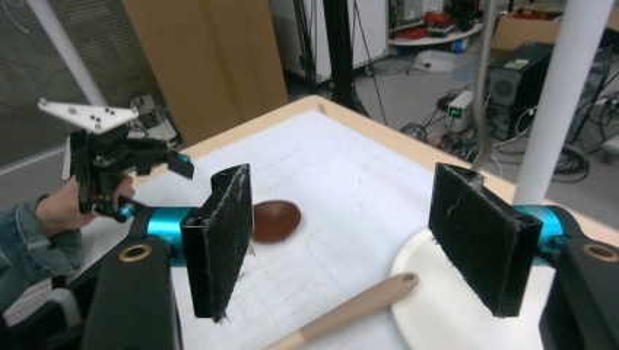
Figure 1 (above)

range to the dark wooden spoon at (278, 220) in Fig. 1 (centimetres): 44.7
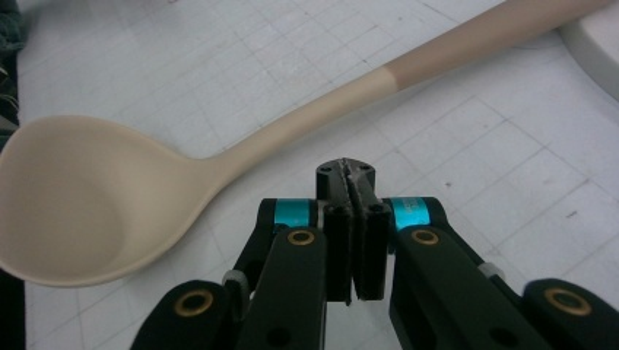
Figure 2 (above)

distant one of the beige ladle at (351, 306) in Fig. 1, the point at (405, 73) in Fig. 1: point at (405, 73) in Fig. 1
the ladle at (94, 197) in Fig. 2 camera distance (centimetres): 15.4
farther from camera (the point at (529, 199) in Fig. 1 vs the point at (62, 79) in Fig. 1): point at (62, 79) in Fig. 1
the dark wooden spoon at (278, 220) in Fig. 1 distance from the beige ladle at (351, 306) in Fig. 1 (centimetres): 17.6
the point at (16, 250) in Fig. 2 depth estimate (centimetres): 10.9
